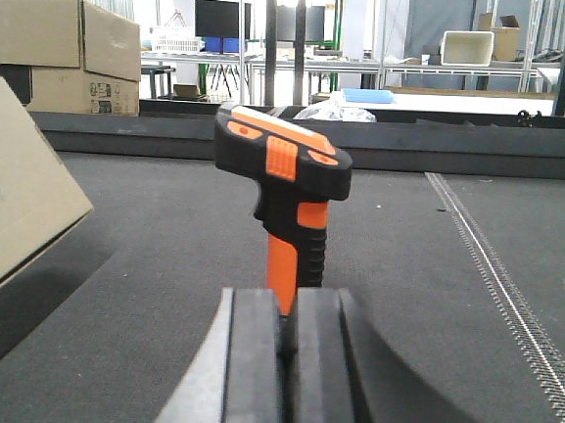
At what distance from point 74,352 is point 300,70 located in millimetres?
1761

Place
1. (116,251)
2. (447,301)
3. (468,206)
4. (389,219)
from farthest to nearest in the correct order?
(468,206), (389,219), (116,251), (447,301)

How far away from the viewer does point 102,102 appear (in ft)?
3.458

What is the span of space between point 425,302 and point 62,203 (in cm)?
36.6

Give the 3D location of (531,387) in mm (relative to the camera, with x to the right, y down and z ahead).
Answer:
(182, 128, 360)

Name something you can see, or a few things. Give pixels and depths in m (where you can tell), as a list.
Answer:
- white bin (466, 47)
- scanner gun (290, 184): 0.336 m

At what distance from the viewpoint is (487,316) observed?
0.447 metres

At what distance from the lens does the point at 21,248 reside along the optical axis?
402mm

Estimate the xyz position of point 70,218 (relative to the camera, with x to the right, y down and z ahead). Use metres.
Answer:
(-0.209, 0.007, 0.479)

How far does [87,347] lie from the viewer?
0.394 metres

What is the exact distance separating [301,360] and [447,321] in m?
0.384

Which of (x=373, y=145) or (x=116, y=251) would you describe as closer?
(x=116, y=251)

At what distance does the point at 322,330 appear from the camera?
0.097m

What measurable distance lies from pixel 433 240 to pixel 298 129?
0.328 metres

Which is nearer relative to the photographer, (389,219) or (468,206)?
(389,219)

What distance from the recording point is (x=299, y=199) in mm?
354

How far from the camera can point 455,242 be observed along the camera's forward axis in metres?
0.604

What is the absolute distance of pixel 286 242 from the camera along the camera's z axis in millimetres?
367
